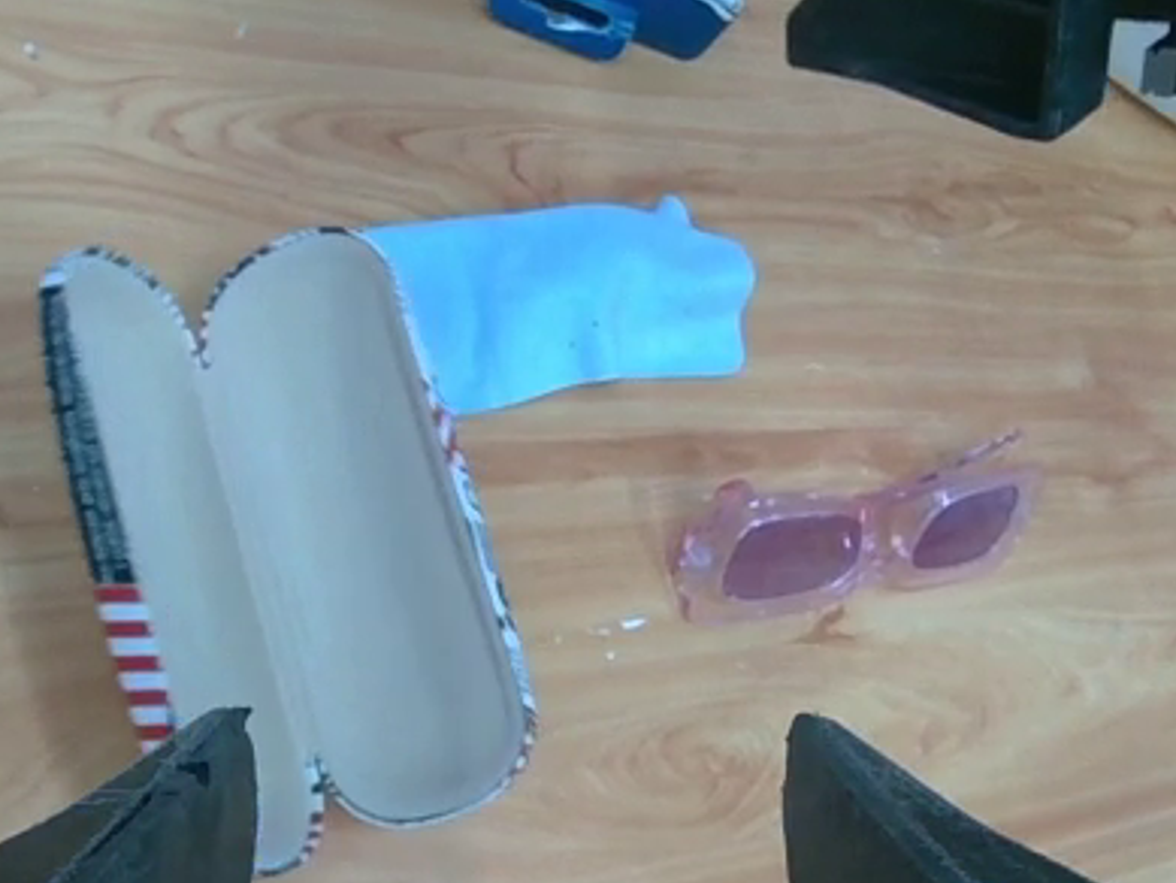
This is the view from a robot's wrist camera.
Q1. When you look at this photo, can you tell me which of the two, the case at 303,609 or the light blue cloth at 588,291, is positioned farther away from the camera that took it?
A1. The light blue cloth, it's more distant.

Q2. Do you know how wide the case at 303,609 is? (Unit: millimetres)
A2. Approximately 93 millimetres.

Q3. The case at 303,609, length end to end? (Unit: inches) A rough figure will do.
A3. It comes to about 6 inches.

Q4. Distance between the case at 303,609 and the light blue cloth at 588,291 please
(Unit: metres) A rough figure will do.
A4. Somewhere around 0.14 metres.

